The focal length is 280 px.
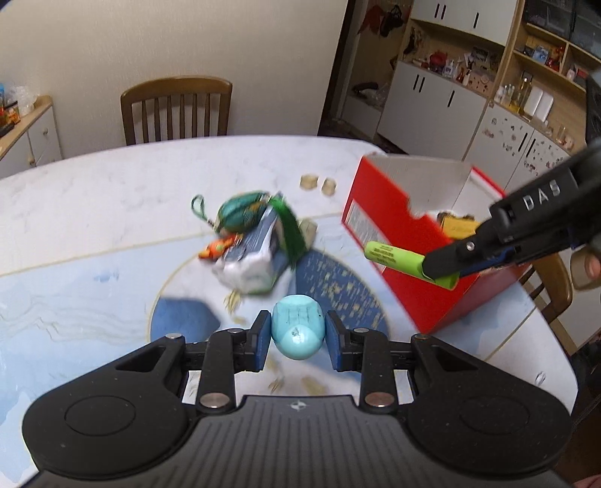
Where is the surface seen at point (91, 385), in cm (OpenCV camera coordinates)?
(-5.5, 3.7, 5.2)

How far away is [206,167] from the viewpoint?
44.8cm

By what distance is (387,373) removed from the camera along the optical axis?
70 mm

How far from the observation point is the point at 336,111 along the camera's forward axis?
9.721 feet

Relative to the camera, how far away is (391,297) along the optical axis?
314mm

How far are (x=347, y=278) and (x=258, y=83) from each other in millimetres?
1106

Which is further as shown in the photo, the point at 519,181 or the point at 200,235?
the point at 519,181

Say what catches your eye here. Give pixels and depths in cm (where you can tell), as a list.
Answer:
- red box [391, 240]
- table [94, 195]: 34.9 cm

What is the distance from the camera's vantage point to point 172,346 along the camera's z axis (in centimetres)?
8.3

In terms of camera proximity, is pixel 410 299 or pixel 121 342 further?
pixel 410 299

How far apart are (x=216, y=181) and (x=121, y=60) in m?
0.874

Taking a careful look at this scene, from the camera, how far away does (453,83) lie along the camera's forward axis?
166.1 centimetres

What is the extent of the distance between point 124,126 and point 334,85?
262.0 centimetres

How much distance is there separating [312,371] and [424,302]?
0.453 ft

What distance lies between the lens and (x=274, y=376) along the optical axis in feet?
0.736

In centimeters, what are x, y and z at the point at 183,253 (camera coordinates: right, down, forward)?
(-13.2, 0.7, 30.5)

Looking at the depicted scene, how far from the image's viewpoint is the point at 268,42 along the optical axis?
0.957 meters

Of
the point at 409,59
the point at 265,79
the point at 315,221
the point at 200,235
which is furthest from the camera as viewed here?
the point at 409,59
